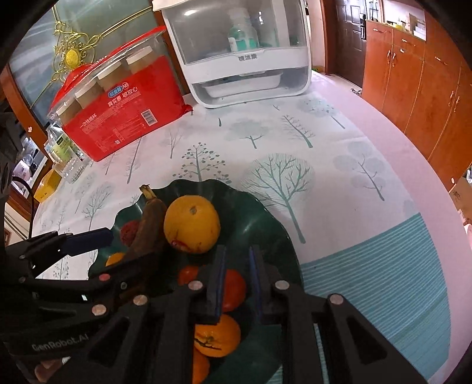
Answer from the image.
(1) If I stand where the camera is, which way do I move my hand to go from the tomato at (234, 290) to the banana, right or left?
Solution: left
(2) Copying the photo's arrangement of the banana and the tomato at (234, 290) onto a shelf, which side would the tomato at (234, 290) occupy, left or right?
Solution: right
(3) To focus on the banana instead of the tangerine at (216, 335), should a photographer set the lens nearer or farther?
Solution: farther
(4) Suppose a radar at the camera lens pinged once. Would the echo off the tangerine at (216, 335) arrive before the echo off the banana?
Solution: yes
